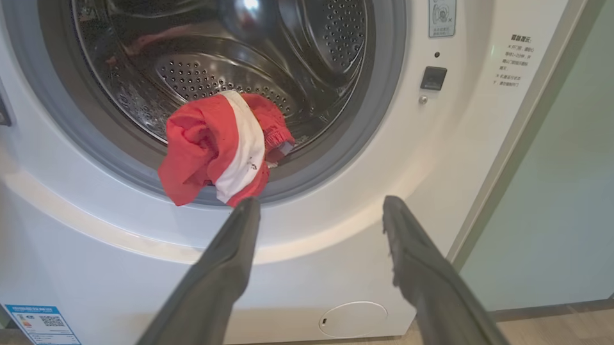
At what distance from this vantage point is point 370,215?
383mm

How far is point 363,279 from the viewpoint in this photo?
446 millimetres

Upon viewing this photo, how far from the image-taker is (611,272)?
530 millimetres

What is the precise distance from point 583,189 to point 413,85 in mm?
299

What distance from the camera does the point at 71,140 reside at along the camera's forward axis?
0.313m

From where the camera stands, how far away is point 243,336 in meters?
0.511

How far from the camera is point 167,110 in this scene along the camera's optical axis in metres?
0.333

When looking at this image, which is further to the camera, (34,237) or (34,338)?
(34,338)

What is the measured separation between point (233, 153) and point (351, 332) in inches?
15.91

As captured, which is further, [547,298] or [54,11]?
[547,298]

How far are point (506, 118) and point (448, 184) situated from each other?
0.092 metres

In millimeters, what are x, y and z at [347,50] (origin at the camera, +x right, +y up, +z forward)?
(37, 111, 285)

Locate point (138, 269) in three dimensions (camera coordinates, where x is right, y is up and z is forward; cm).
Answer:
(-20.5, -11.9, 40.2)

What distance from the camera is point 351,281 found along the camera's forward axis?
44.7 cm

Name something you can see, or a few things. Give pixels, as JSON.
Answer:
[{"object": "grey ring", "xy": [371, 107]}]

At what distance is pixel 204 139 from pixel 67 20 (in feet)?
0.490

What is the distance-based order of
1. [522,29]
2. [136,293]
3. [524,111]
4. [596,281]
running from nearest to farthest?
[522,29]
[524,111]
[136,293]
[596,281]

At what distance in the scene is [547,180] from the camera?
371 millimetres
